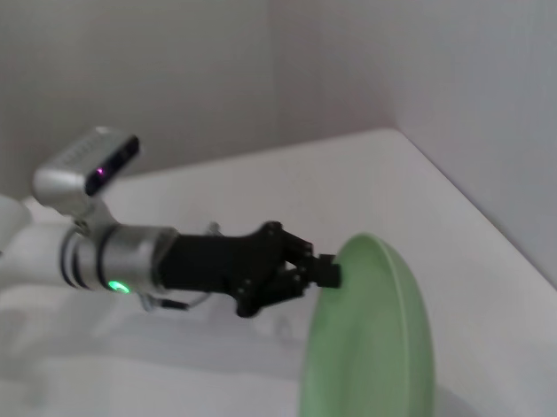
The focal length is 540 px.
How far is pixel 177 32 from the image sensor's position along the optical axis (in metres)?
1.013

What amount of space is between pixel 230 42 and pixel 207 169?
36.1 cm

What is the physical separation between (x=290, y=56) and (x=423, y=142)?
0.441 meters

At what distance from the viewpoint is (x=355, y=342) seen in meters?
0.389

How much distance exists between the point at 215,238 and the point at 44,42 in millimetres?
722

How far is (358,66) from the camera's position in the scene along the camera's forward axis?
2.898 ft

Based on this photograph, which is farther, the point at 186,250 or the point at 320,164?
the point at 320,164

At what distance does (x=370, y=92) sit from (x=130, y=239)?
1.861 ft

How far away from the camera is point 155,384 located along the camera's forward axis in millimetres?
507

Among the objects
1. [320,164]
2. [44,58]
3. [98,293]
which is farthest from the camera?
[44,58]

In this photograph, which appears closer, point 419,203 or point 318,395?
point 318,395

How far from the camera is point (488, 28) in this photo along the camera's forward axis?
1.891 ft

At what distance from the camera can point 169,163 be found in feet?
3.841

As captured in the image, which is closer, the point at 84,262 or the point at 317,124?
the point at 84,262

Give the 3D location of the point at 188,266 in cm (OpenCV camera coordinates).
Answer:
(-7.0, 4.6, 42.0)

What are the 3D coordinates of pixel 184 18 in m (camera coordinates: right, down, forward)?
(-0.174, -0.351, 1.001)

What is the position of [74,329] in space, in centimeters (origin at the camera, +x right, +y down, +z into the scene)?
(-21.4, 12.8, 57.2)

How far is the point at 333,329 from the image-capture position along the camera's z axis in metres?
0.416

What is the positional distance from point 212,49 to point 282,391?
749 mm

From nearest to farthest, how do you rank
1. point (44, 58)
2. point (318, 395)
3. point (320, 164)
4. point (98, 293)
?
1. point (318, 395)
2. point (98, 293)
3. point (320, 164)
4. point (44, 58)

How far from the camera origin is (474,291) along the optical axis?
1.856 feet

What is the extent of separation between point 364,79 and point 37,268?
24.19 inches

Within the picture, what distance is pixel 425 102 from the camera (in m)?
0.742
